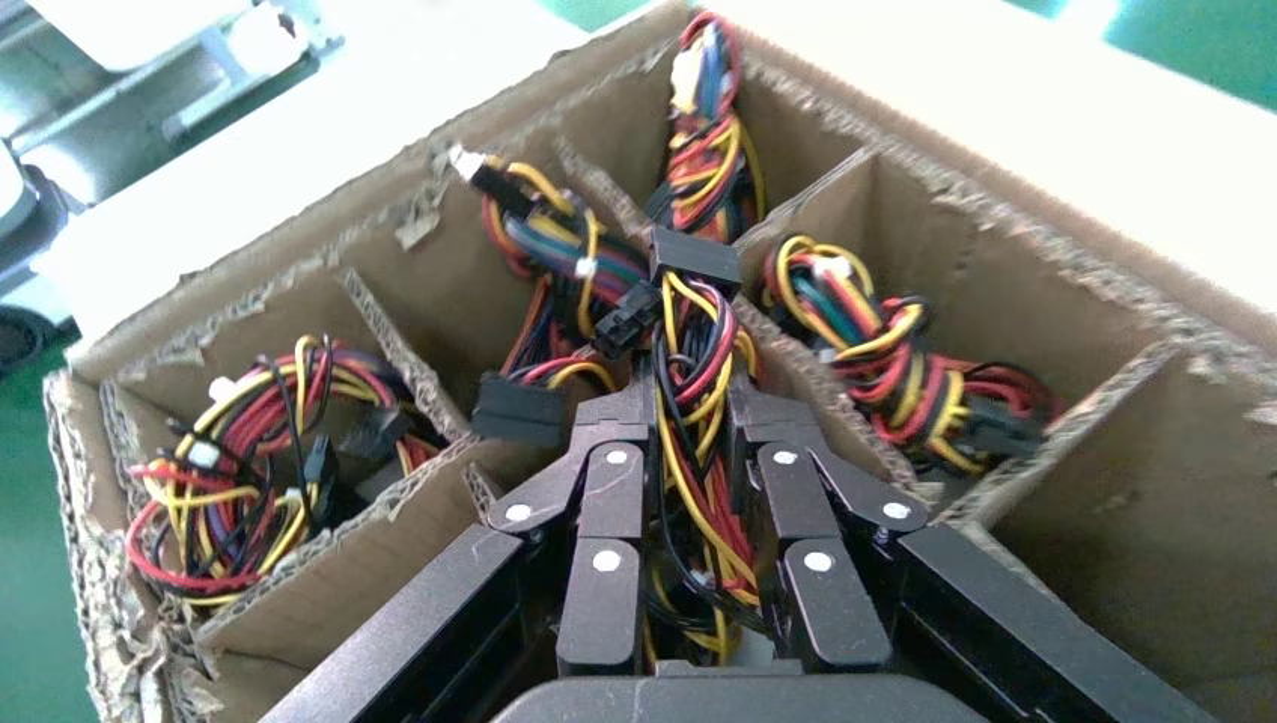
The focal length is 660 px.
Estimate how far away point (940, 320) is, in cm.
22.9
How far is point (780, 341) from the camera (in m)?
0.178
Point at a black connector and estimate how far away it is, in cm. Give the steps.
Location: (520, 413)
Edges: (515, 440), (529, 386)
Apparent span = sqrt((529 - 515)**2 + (440 - 386)**2) = 56 px
Real span ~ 1.5 cm
Depth = focal length * real span / apparent span = 660 * 1.5 / 56 = 17.7 cm
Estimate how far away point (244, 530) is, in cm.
17.2
